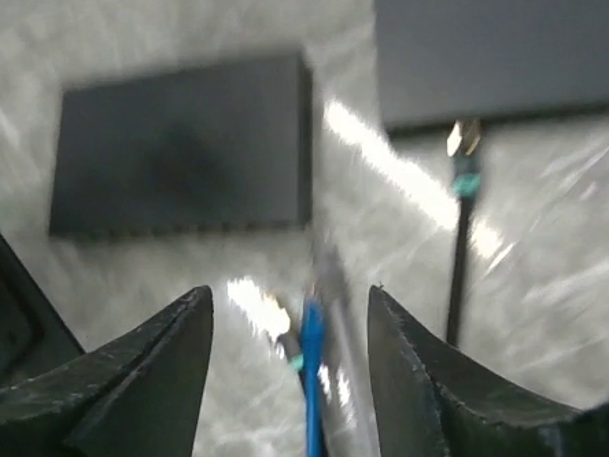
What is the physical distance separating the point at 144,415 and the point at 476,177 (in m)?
0.213

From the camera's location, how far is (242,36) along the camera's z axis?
338 mm

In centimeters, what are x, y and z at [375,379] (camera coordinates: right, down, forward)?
(1.7, 3.5, 12.6)

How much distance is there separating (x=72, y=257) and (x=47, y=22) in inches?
7.12

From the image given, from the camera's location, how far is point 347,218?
292 mm

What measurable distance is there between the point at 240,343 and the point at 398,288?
91 mm

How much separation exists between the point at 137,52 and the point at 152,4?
0.035m

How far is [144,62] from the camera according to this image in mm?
357

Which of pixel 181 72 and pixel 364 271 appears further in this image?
pixel 181 72

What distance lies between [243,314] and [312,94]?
0.132 meters

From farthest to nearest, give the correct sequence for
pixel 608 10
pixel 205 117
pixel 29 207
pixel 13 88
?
pixel 13 88
pixel 29 207
pixel 205 117
pixel 608 10

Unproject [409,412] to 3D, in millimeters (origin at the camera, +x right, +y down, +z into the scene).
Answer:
(16, 29, 84)

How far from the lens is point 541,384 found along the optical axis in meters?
0.246

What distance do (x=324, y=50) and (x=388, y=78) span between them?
6.1 centimetres

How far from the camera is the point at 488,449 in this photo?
0.047 m

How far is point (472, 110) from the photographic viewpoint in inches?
10.15

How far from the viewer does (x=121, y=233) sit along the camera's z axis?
0.310m

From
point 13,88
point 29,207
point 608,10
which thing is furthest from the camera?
point 13,88

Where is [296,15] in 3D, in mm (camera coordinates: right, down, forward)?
(-5, -129, 329)

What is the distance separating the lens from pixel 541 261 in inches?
10.15

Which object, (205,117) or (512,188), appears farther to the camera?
(205,117)

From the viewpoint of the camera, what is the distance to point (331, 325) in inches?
11.07

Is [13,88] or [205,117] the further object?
[13,88]
